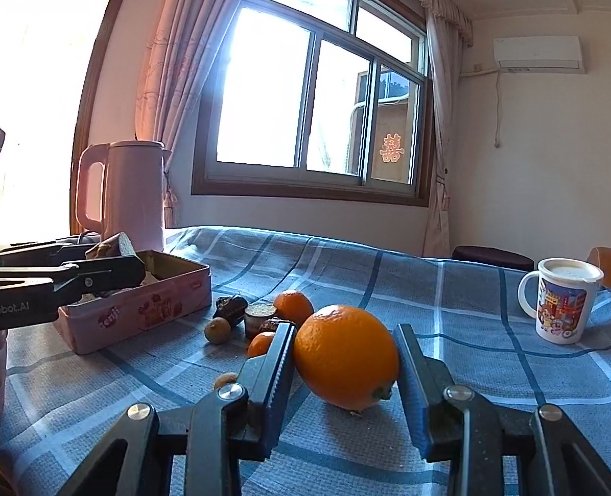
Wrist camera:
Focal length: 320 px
Question: Depth to the spot at pixel (x=436, y=43), please. Round it.
Answer: 1.9 m

Question: How much deeper does the spot at pixel (x=319, y=86) sit in the image than the spot at pixel (x=441, y=291)? Round it.
Answer: 1.3 m

Question: how far is the spot at pixel (x=102, y=235) from the spot at pixel (x=441, y=291) in real life
Round it.
Answer: 0.6 m

Question: What's the distance between the spot at pixel (x=316, y=27) and the spot at pixel (x=184, y=109)? Round it.
Answer: 1.0 m

Question: Checking: how far is the spot at pixel (x=229, y=66) from my camera right now? Round it.
Answer: 1.3 m

Question: Estimate the distance between the camera and the spot at pixel (x=102, y=235). Round it.
Answer: 0.5 m

Question: What's the distance to the spot at pixel (x=184, y=109) from the camera position? Round it.
Answer: 1.1 m

